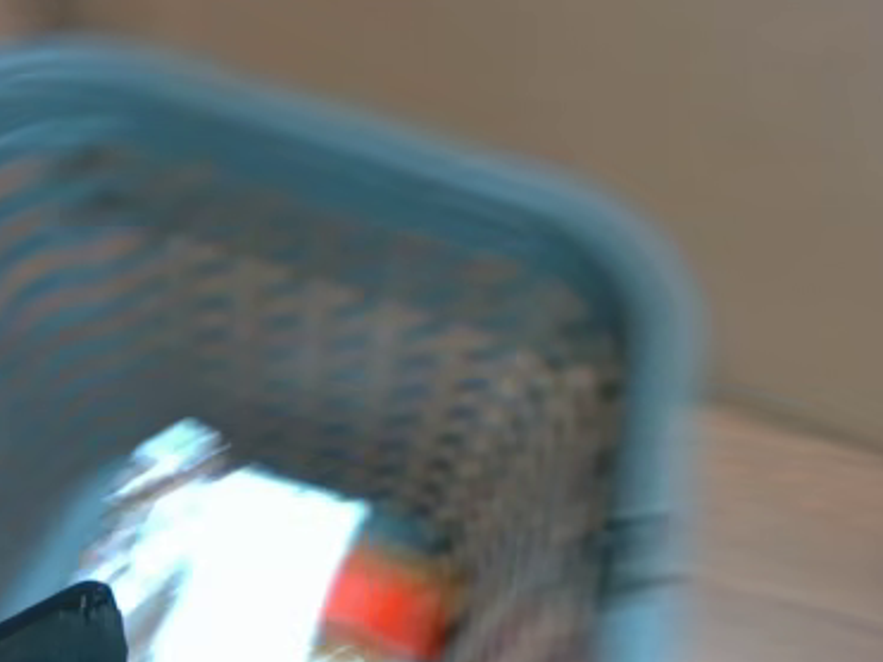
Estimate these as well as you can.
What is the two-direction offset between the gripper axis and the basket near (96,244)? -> Left by 19.6 cm, down by 3.9 cm
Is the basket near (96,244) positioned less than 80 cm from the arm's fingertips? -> Yes
